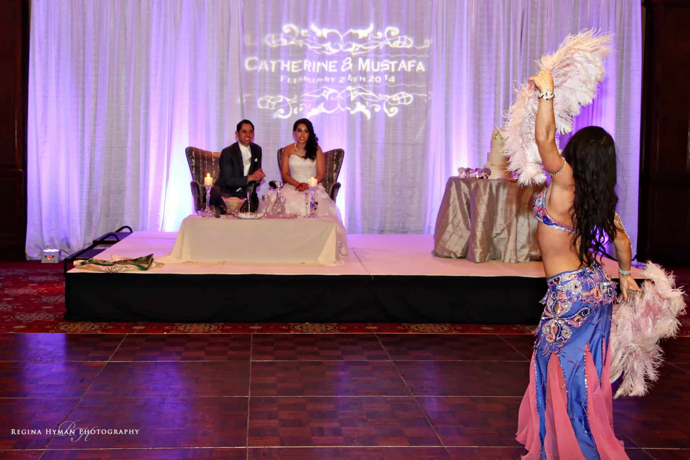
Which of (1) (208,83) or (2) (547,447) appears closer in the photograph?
(2) (547,447)

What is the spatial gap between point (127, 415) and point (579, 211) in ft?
6.82

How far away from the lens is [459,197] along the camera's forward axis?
19.3 ft

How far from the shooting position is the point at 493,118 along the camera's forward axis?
8211 millimetres

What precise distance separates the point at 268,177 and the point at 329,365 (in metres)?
4.36

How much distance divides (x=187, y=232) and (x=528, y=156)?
322cm

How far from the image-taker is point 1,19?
289 inches

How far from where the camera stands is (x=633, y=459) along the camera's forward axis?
9.04 feet

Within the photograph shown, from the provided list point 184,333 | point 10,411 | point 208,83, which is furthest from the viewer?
point 208,83

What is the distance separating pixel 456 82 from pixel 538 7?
4.18ft

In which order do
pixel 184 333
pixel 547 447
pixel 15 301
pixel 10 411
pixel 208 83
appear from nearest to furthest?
1. pixel 547 447
2. pixel 10 411
3. pixel 184 333
4. pixel 15 301
5. pixel 208 83

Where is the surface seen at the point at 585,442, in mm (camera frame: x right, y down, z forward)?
(831, 736, 2445)

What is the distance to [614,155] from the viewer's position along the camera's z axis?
2365mm

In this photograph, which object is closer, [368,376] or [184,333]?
[368,376]

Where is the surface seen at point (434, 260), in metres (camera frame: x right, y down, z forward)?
(0.73, 0.25, 5.72)

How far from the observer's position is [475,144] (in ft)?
26.9

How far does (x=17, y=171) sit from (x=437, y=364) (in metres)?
5.49

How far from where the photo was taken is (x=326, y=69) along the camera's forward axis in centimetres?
795

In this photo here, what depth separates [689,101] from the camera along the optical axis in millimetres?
7828

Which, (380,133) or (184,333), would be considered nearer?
(184,333)

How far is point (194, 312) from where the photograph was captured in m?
4.84

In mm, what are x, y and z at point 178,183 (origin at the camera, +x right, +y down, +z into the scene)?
(-1889, -525, 8031)

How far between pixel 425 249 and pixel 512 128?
3776 millimetres
